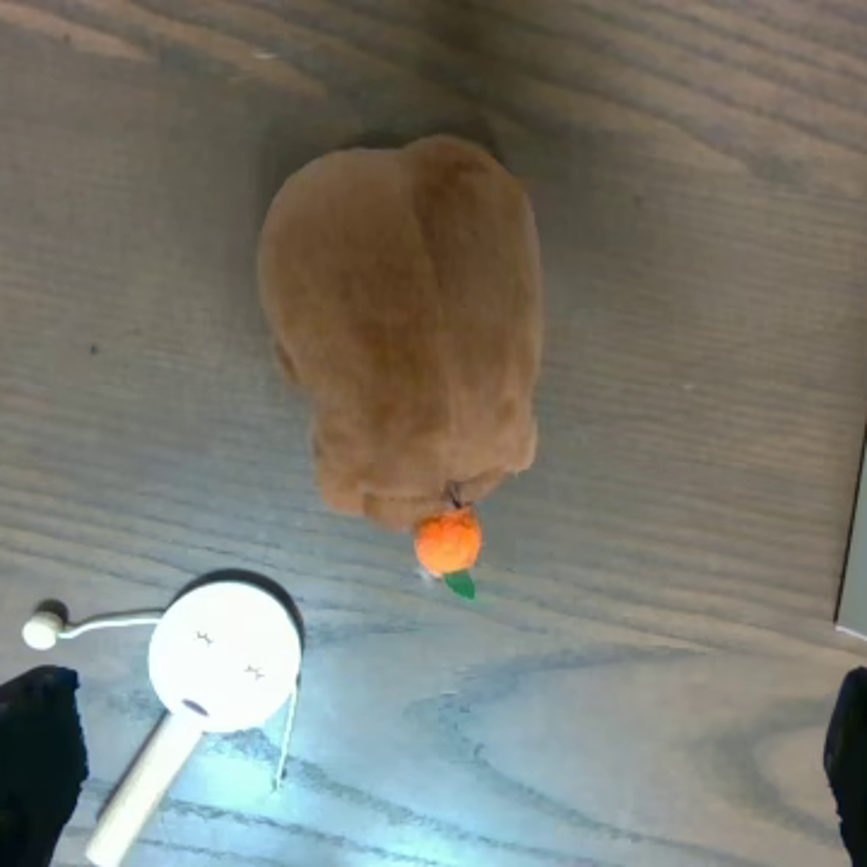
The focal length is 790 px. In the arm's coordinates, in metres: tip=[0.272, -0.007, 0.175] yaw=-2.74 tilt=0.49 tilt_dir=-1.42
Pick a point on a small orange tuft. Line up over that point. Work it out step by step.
Small orange tuft: at (446, 531)
Going straight down, the gripper lands at: (372, 535)
Error right in the image: about 0.020 m
Error up in the image: about 0.007 m
Image right, in the arm's axes = (cos(yaw), sin(yaw)) = (cos(-2.74), sin(-2.74)) = (-0.920, -0.391)
Image up, in the arm's axes = (-sin(yaw), cos(yaw)) = (0.391, -0.920)
Move = error right * image right + error up * image up = 0.020 * (-0.920, -0.391) + 0.007 * (0.391, -0.920) = (-0.016, -0.014) m
Goal = tip + move = (0.272, -0.007) + (-0.016, -0.014) = (0.256, -0.021) m
Distance to move = sqrt((-0.016)^2 + (-0.014)^2) = 0.021 m
Lined up to begin with (within 0.02 m)? 0.021 >= 0.02, so no
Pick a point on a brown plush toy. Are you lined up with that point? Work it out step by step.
Brown plush toy: at (398, 256)
Going straight down, the gripper lands at: (372, 535)
Error right in the image: about 0.001 m
Error up in the image: about 0.080 m
Image right, in the arm's axes = (cos(yaw), sin(yaw)) = (cos(-2.74), sin(-2.74)) = (-0.920, -0.391)
Image up, in the arm's axes = (-sin(yaw), cos(yaw)) = (0.391, -0.920)
Move = error right * image right + error up * image up = 0.001 * (-0.920, -0.391) + 0.080 * (0.391, -0.920) = (0.030, -0.074) m
Goal = tip + move = (0.272, -0.007) + (0.030, -0.074) = (0.302, -0.081) m
Distance to move = sqrt(0.030^2 + (-0.074)^2) = 0.080 m
Lined up (within 0.02 m)? 0.080 >= 0.02, so no
